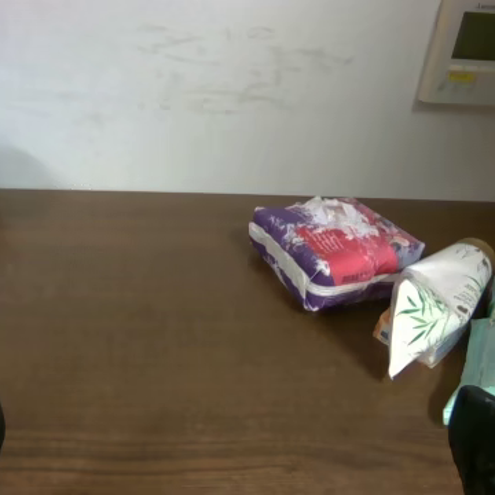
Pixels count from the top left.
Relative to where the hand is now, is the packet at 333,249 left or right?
right
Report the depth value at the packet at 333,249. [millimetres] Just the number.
386
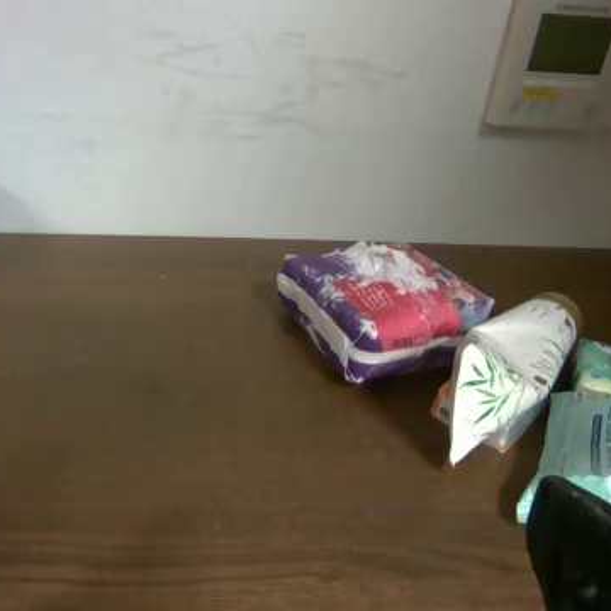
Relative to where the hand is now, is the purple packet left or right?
right
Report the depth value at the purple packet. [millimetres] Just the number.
386
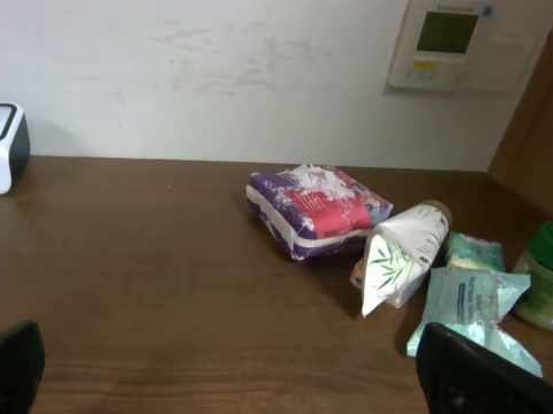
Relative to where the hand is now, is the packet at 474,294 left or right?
right
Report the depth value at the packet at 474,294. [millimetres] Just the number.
307
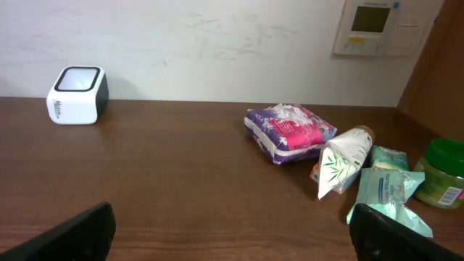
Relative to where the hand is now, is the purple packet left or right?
right
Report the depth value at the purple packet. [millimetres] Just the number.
385
